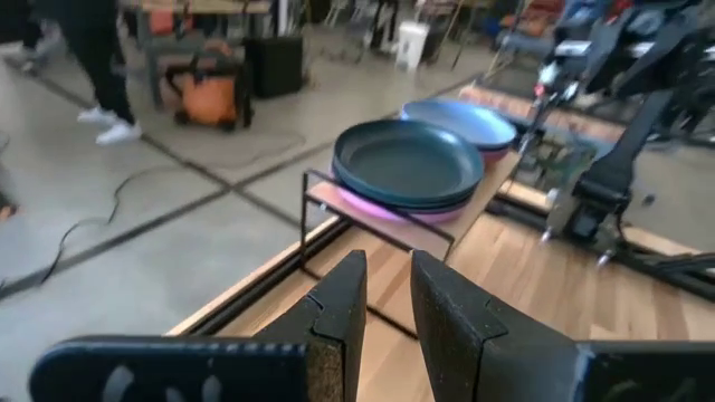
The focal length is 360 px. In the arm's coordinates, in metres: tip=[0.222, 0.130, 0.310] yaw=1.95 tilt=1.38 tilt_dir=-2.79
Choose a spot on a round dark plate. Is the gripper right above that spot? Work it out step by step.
Round dark plate: pixel (406, 162)
Going straight down, the gripper lands: below the image
Gap right in the image ≈ 0.070 m
Gap up in the image ≈ 0.373 m
Image right, in the arm's axes = (cos(yaw), sin(yaw)) = (cos(1.95), sin(1.95)) = (-0.370, 0.929)
Image up, in the arm's axes = (-sin(yaw), cos(yaw)) = (-0.929, -0.370)
Move = gap right * image right + gap up * image up = 0.070 * (-0.370, 0.929) + 0.373 * (-0.929, -0.370) = (-0.372, -0.073) m
New position = tip + move = (0.222, 0.130) + (-0.372, -0.073) = (-0.150, 0.057) m
Length of the move = sqrt((-0.372)^2 + (-0.073)^2) = 0.379 m
Lined up (within 0.02 m)? 0.379 >= 0.02, so no
